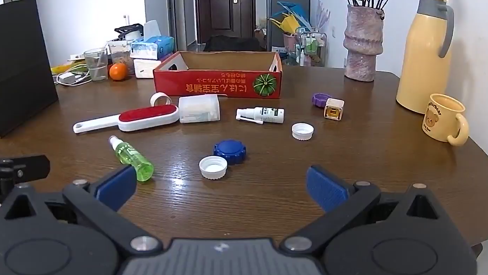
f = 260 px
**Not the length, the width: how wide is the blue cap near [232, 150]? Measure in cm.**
5.2

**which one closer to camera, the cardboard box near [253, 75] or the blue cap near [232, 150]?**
blue cap

